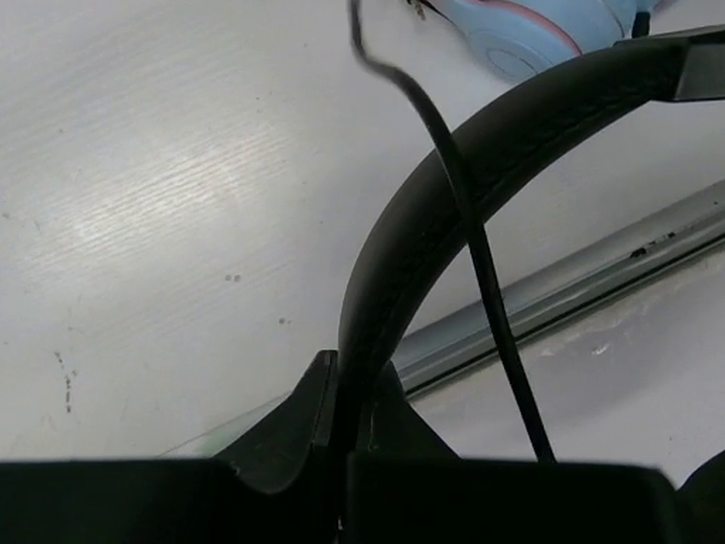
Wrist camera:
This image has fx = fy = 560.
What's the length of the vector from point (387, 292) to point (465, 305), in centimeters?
~26.7 centimeters

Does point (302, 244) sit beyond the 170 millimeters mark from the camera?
yes

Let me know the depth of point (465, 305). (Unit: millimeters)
~366 millimeters

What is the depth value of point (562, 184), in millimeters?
~360 millimeters

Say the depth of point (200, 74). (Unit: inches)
~12.9 inches

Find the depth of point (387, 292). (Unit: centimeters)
~10.7 centimeters

